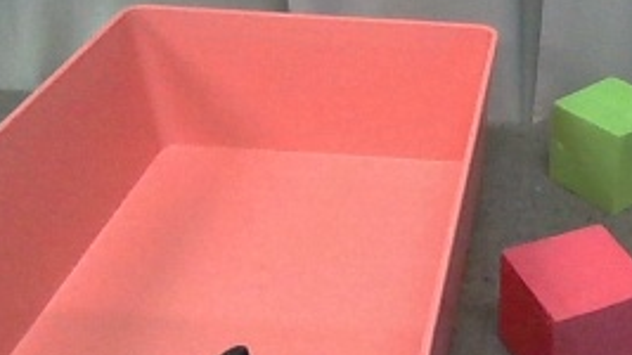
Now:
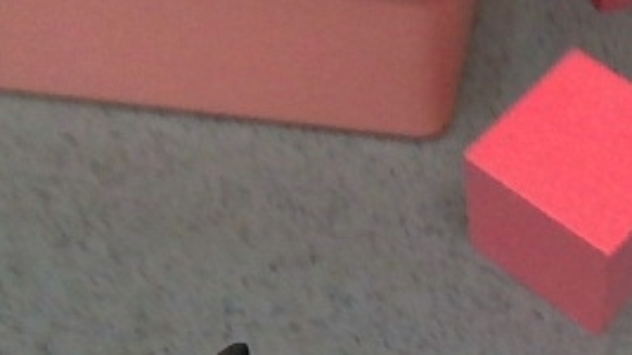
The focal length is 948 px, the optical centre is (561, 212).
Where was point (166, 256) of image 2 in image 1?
out of view
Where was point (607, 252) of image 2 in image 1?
out of view
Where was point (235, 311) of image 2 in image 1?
out of view
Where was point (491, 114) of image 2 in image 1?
out of view
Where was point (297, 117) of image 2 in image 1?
out of view
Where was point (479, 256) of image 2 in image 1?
out of view
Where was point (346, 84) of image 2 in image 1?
out of view
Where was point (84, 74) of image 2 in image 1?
out of view
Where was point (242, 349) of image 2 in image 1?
on the gripper
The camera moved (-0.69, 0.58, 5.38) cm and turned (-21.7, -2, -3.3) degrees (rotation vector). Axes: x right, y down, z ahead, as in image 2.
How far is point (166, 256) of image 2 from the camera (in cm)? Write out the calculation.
Match in image 1: out of view, so can't triangulate
Depth: about 34.0 cm
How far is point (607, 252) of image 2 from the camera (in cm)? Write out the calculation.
Match in image 1: out of view, so can't triangulate
Depth: about 28.6 cm
